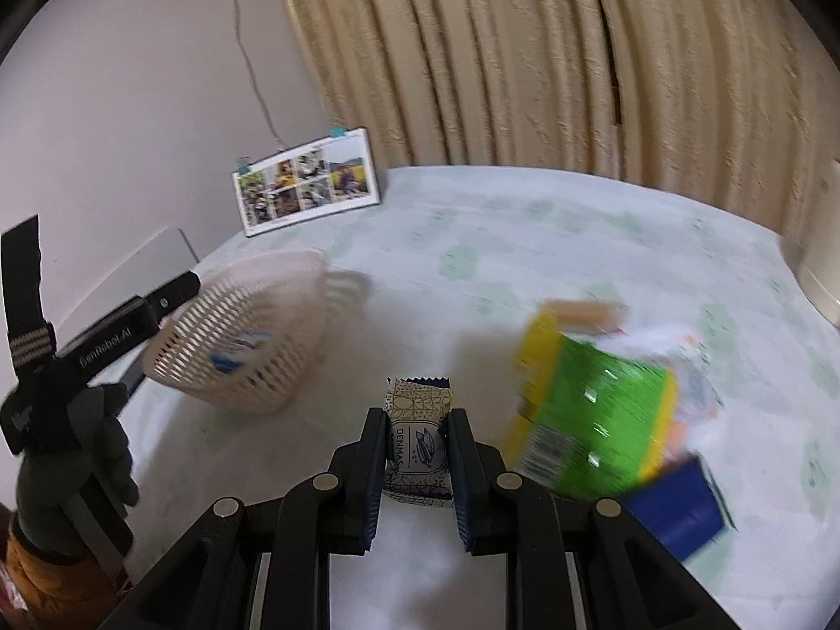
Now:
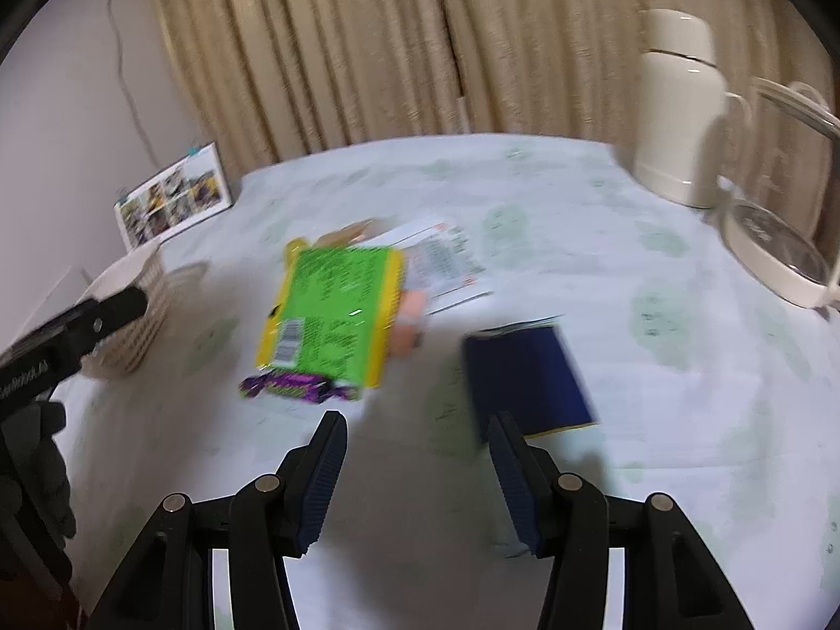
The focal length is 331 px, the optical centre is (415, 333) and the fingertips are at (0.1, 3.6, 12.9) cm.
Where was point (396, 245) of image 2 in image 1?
[653, 355]
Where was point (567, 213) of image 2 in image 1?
[761, 327]
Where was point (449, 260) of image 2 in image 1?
[700, 386]
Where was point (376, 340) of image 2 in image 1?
[642, 476]
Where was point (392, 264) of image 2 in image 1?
[671, 391]
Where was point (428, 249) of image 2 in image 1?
[684, 367]
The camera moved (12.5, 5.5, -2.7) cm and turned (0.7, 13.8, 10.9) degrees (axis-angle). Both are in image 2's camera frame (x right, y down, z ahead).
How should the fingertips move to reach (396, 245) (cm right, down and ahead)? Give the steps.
Match in image 1: (653, 355)
Lens distortion: too large to triangulate
Depth by eye ≈ 24.5 cm
Right of the camera = (x - centre x) · depth / focal length = (396 - 415) · 24.5 / 331 = -1.4 cm
Down from the camera = (y - centre y) · depth / focal length = (245 - 333) · 24.5 / 331 = -6.5 cm
From the fingertips = (right, down, depth) - fingertips = (-1.4, -6.5, 24.5) - (0.1, 3.6, 12.9) = (-1.5, -10.1, 11.6) cm
Between the fingers? no
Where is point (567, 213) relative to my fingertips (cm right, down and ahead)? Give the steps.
Match in image 1: (761, 327)
Lens distortion: too large to triangulate
Depth by eye ≈ 28.2 cm
Right of the camera ≈ 14.7 cm
Down from the camera ≈ -11.6 cm
From the fingertips = (right, down, depth) - fingertips = (14.7, -11.6, 28.2) - (0.1, 3.6, 12.9) = (14.6, -15.2, 15.3) cm
Between the fingers? no
